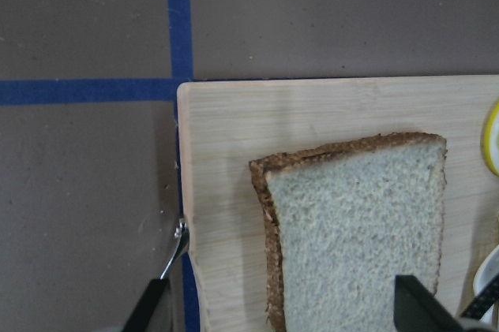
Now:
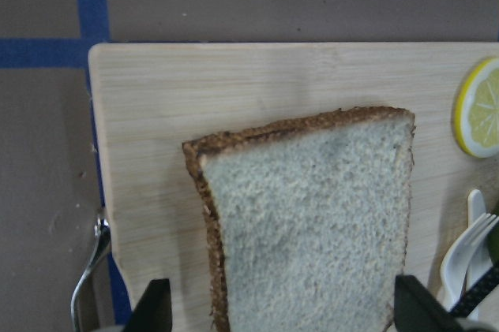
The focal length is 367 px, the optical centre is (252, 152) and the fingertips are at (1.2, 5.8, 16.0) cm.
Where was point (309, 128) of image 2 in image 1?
[354, 150]
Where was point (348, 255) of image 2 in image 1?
[387, 263]
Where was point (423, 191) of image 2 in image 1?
[456, 208]
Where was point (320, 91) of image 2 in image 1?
[362, 119]
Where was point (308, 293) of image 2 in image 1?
[351, 295]
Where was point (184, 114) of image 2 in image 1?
[251, 138]
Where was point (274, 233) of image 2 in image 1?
[323, 240]
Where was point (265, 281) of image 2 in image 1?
[315, 282]
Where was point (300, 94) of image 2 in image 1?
[345, 121]
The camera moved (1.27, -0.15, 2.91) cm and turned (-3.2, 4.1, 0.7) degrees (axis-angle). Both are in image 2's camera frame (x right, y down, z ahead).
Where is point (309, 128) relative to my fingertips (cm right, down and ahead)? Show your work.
Match in image 1: (354, 150)
Lens distortion: small
With the camera's turn undone = (354, 150) rotated by (3.2, -4.1, -0.7) degrees = (326, 129)
Disparity in x = 326 − 309 = 17 px
Pixels from centre = 326 − 252 = 74 px
Depth = (focal length × move right − pixels from centre × move ahead) ÷ disparity = (367 × 1.27 − 74 × 2.91) ÷ 17 = (466.09 − 215.34) ÷ 17 = 250.75 ÷ 17 = 14.8 cm
Right of the camera = (x − centre x) × depth ÷ focal length = (309 − 252) × 14.8 ÷ 367 = 2.3 cm
Down from the camera = (y − centre y) × depth ÷ focal length = (128 − 152) × 14.8 ÷ 367 = -1.0 cm
Offset = (right, down, depth) − fingertips = (2.3, -1.0, 14.8) − (1.2, 5.8, 16.0) = (1.1, -6.8, -1.2) cm
Between the fingers? no
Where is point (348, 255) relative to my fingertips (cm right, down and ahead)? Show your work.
Match in image 1: (387, 263)
Lens distortion: small
With the camera's turn undone = (387, 263) rotated by (3.2, -4.1, -0.7) degrees = (357, 237)
Disparity in y = 237 − 255 = -18 px
Pixels from centre = 237 − 152 = 85 px
Depth = (focal length × move down − pixels from centre × move ahead) ÷ disparity = (367 × (-0.15) − 85 × 2.91) ÷ (-18) = (-55.05 − 247.35) ÷ (-18) = -302.4 ÷ (-18) = 16.8 cm
Right of the camera = (x − centre x) × depth ÷ focal length = (348 − 252) × 16.8 ÷ 367 = 4.4 cm
Down from the camera = (y − centre y) × depth ÷ focal length = (255 − 152) × 16.8 ÷ 367 = 4.7 cm
Offset = (right, down, depth) − fingertips = (4.4, 4.7, 16.8) − (1.2, 5.8, 16.0) = (3.2, -1.1, 0.8) cm
Between the fingers? maybe
